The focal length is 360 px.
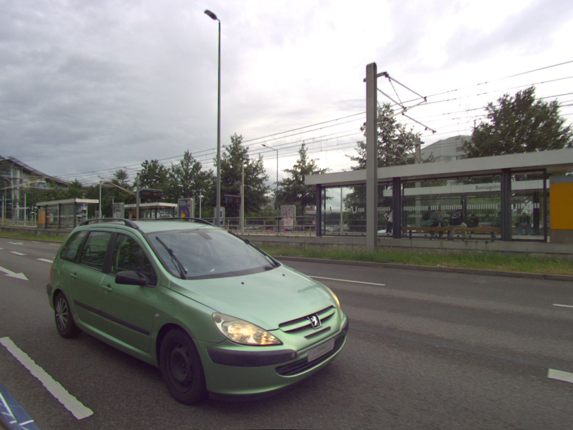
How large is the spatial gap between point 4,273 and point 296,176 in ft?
115

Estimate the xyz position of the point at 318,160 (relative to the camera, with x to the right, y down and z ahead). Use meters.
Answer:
(3.98, -6.72, 45.35)

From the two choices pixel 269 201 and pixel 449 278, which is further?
pixel 269 201

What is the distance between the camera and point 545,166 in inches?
443

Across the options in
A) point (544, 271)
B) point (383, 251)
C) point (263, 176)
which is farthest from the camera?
point (263, 176)

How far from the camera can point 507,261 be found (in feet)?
33.6

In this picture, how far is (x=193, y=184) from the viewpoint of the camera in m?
61.3

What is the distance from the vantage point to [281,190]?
44456 millimetres

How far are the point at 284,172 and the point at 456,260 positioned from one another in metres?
37.4

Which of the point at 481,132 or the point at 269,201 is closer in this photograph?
the point at 481,132

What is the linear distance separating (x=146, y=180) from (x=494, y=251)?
205ft

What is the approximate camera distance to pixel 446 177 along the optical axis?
1262 cm

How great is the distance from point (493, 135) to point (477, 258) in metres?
24.0

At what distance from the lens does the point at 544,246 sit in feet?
35.2

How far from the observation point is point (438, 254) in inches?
490

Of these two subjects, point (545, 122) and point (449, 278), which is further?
point (545, 122)

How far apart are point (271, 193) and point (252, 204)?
3.79 m

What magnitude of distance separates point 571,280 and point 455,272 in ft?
8.08

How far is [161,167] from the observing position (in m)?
66.6

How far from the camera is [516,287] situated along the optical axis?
25.0 ft

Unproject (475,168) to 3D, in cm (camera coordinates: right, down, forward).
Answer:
(623, -149, 1188)

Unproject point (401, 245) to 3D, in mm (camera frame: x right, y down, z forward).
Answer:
(4287, 1093, 13417)

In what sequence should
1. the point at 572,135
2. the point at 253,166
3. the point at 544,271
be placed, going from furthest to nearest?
the point at 253,166, the point at 572,135, the point at 544,271
